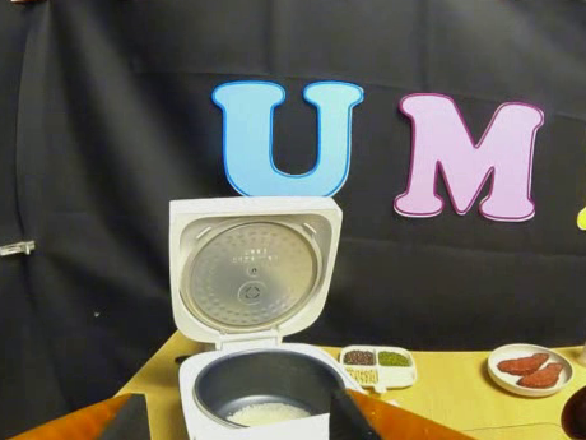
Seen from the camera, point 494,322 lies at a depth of 899 millimeters.
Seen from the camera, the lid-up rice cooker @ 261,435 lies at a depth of 363 millimeters.
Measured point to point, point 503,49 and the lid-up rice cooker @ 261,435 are 967 millimeters apart.
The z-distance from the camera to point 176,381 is 718 millimeters.
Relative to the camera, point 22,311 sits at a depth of 851 millimeters.
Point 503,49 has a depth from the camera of 783 millimeters.
